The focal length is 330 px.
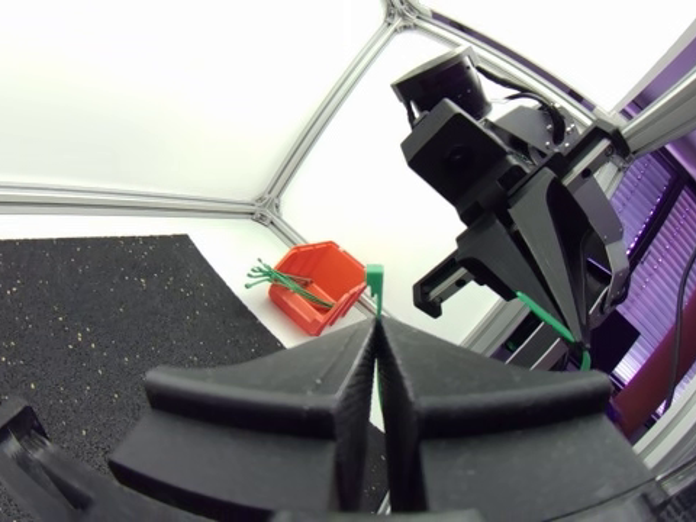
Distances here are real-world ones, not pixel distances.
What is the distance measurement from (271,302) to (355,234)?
344 millimetres

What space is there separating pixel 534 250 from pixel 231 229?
790mm

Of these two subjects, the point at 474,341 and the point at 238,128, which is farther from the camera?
the point at 474,341

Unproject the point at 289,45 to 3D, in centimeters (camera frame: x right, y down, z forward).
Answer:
(-14.6, -48.9, 63.1)

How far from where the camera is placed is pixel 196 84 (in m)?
0.535

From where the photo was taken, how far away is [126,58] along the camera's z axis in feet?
1.235

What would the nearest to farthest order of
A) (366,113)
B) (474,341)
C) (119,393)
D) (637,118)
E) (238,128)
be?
1. (119,393)
2. (637,118)
3. (238,128)
4. (474,341)
5. (366,113)

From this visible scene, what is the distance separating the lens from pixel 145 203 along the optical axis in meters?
0.587

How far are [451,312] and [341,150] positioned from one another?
0.544 metres

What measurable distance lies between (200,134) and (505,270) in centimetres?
69.8

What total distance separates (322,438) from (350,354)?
0.101ft

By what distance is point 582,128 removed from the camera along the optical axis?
628mm

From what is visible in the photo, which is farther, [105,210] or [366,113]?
[366,113]

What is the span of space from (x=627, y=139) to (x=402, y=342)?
798mm

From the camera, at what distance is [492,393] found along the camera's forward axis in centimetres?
3.8

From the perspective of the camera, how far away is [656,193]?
1.726 metres

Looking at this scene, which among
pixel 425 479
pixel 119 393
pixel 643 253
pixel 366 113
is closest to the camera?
pixel 425 479

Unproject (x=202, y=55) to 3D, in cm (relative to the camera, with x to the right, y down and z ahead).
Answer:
(-28.8, -38.0, 49.3)

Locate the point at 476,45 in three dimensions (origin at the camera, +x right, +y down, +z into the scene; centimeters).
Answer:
(33.4, -57.2, 69.0)

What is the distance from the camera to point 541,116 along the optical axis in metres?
0.216

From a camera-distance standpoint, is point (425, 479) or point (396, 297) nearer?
point (425, 479)

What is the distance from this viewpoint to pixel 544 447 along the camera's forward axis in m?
0.032

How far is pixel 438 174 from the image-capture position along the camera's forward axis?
174mm
